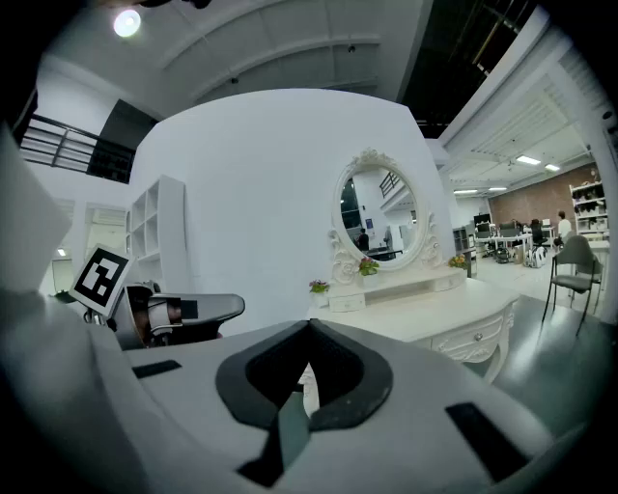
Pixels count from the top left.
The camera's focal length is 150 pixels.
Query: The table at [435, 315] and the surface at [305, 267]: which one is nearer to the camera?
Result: table at [435, 315]
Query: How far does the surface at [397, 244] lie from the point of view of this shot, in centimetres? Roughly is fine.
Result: 75
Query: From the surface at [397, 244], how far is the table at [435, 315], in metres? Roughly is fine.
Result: 0.43
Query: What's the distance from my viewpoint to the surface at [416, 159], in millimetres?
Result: 708
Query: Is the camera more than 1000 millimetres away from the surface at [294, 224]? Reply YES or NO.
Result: NO
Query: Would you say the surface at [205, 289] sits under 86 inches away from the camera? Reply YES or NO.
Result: YES
